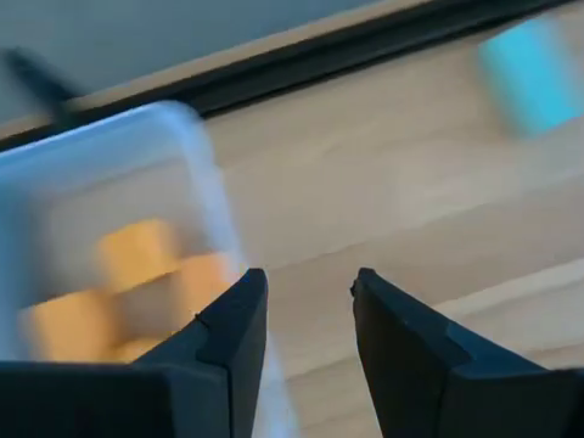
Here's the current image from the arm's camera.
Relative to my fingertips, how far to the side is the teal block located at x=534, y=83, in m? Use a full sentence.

The horizontal offset in the image from the tool tip to the teal block located at x=534, y=83 is 0.140 m right.

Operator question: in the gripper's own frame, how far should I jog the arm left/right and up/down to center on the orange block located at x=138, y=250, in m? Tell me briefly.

The gripper should go 0.082 m left and 0.030 m down.

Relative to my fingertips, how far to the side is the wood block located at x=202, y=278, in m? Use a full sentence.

The horizontal offset in the image from the tool tip to the wood block located at x=202, y=278 is 0.049 m left.

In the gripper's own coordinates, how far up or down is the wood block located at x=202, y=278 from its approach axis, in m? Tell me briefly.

Shift 0.047 m down.

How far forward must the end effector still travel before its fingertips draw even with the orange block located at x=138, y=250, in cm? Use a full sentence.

In the pointing direction, the distance still to close between the jaws and the orange block located at x=138, y=250 is 9.7 cm.

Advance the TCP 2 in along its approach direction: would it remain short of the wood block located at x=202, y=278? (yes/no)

yes

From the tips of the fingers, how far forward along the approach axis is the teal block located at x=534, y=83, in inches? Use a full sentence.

The forward distance from the fingertips along the gripper's pointing direction to the teal block located at x=534, y=83 is 5.6 in.

